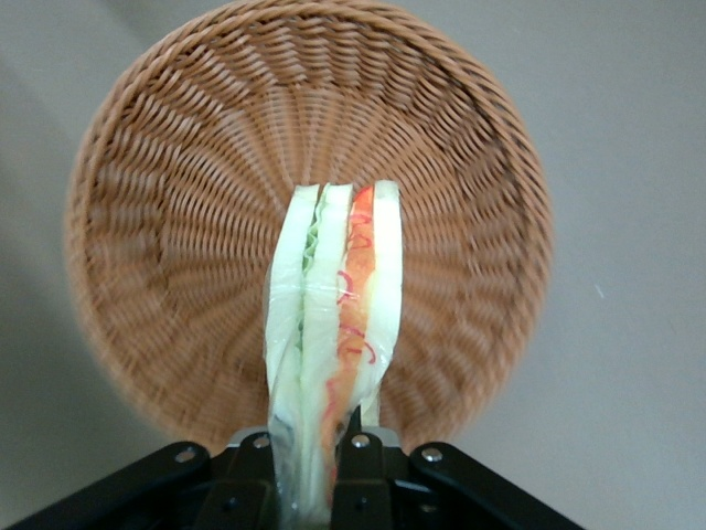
From the camera, how far is the spot at pixel (x=57, y=108)? (Unit: millimetres) Just the number.
303
Tell me the distance from the viewpoint to the basket @ (x=166, y=221). (Unit: millimetres) Just the number.
299
How far back from the lens is the sandwich @ (x=331, y=331)? (Unit: millimetres) Just the number.
139
Measure how far the basket @ (x=166, y=221) and the sandwich @ (x=331, y=331) are from each other. (Unit: millimetres) Just the number.
211
Estimate depth: the spot at pixel (x=245, y=41). (Unit: millimetres) Just the number.
256
How much is the distance from the spot at pixel (x=690, y=406) to the spot at pixel (x=683, y=271)? (Unit: millimetres) Just the number.
102
Distance of the spot at pixel (x=103, y=27) from the lens? (Unit: millimetres) Just the number.
298
